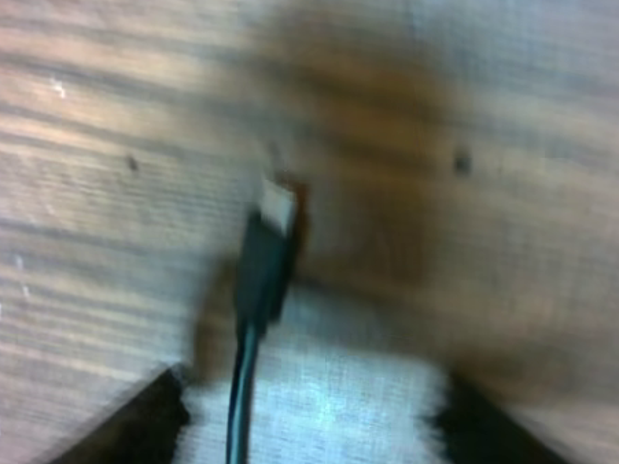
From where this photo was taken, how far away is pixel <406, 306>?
roughly 93 millimetres
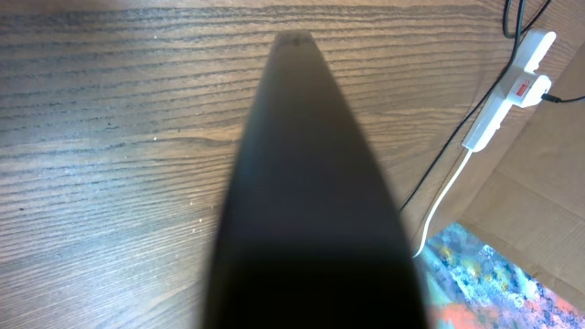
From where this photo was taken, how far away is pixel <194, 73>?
roughly 171 millimetres
